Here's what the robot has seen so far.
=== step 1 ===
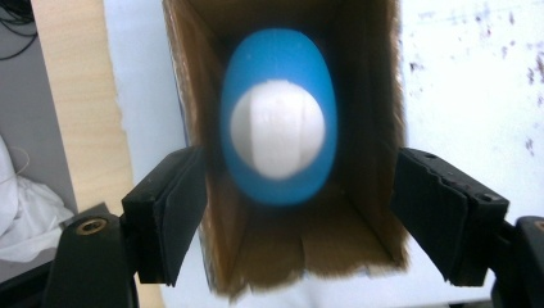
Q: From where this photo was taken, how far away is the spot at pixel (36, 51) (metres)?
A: 0.970m, roughly.
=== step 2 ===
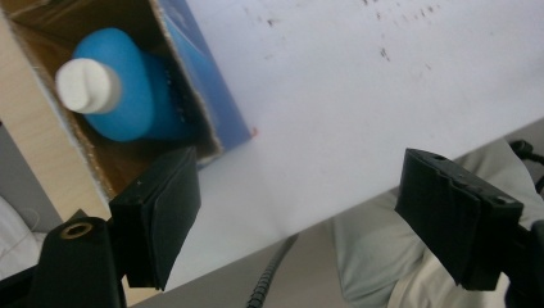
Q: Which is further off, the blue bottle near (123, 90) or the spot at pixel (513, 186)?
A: I'd go with the spot at pixel (513, 186).
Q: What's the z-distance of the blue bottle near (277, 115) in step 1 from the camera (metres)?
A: 0.091m from the camera.
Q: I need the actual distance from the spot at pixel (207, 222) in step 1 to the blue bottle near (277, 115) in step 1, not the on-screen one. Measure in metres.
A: approx 0.070m
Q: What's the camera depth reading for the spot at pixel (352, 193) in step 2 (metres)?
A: That's 0.366m.
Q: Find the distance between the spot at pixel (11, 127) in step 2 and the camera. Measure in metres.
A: I'd say 0.386m.
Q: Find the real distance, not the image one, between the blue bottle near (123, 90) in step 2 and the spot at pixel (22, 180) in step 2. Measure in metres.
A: It comes to 1.271m.
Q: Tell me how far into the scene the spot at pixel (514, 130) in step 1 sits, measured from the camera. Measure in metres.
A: Its depth is about 0.281m.
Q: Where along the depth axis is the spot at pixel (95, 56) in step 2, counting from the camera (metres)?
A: I'd say 0.178m.
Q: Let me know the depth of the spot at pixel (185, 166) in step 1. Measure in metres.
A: Its depth is about 0.085m.
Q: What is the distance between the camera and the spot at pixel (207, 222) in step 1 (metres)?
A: Somewhere near 0.133m.
